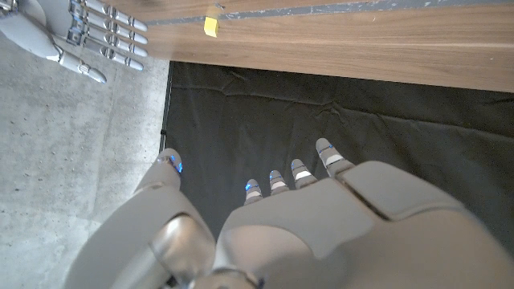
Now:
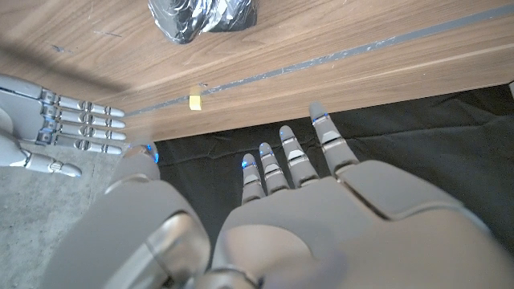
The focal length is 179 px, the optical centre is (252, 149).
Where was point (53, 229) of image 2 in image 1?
[81, 118]
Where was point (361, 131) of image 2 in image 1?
[387, 109]
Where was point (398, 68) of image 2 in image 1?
[459, 42]
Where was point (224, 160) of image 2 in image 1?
[236, 99]
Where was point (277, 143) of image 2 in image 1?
[292, 96]
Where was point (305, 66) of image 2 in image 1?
[340, 10]
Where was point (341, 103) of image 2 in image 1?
[375, 70]
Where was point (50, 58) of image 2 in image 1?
out of view
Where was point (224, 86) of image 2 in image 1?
[243, 14]
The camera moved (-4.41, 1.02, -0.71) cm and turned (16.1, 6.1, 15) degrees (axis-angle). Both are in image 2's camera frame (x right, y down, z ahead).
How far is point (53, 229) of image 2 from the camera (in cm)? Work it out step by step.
Match in image 1: (81, 118)
Lens distortion: small, but non-square pixels can throw off triangulation
Estimated depth: about 62.2 cm
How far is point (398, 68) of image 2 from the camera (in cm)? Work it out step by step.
Match in image 1: (459, 42)
Lens distortion: small, but non-square pixels can throw off triangulation
Estimated depth: about 36.1 cm
